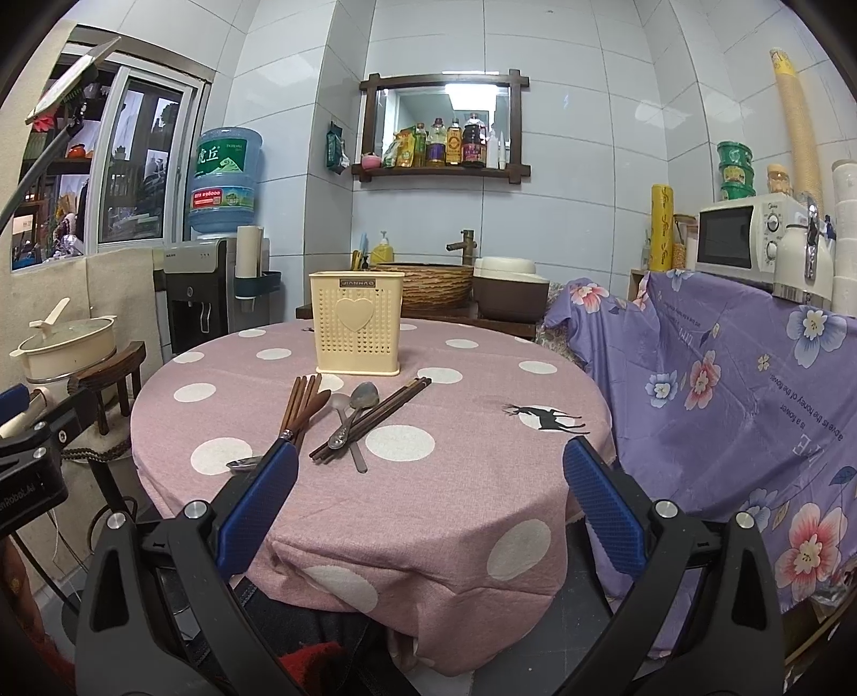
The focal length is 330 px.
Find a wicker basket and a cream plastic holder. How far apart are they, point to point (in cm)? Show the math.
Wicker basket: pixel (433, 286), depth ≈ 102.6 cm
Cream plastic holder: pixel (355, 305), depth ≈ 47.6 cm
Offset in the image plane ≈ 17.6 cm
Depth offset = 102.6 − 47.6 = 55.0 cm
Total distance = √(offset in the image plane² + depth offset²) = √(17.6² + 55.0²) = 57.7 cm
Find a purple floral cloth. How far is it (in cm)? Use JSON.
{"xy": [700, 443], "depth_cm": 56.0}
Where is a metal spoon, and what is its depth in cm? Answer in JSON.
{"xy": [364, 397], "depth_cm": 40.2}
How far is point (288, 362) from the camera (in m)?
0.544
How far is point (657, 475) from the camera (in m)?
0.641
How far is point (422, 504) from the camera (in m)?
0.242
